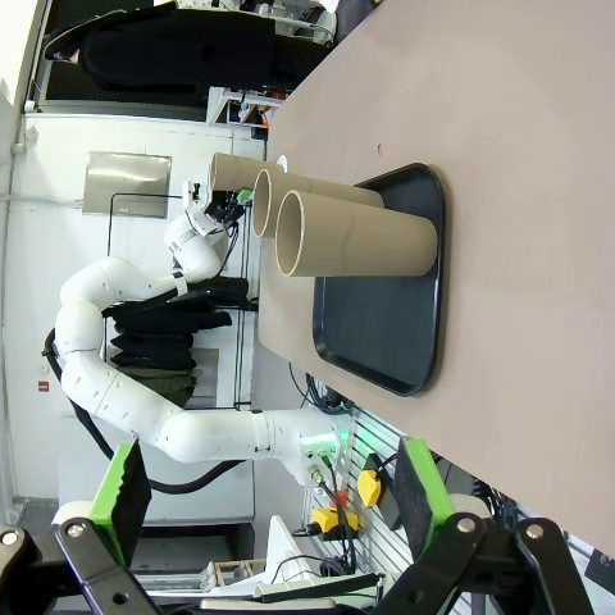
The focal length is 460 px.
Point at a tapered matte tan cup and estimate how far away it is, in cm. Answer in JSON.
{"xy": [328, 236], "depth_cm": 42.0}
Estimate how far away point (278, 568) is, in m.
1.107
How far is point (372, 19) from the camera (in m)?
0.590
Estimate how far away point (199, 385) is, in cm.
433.3
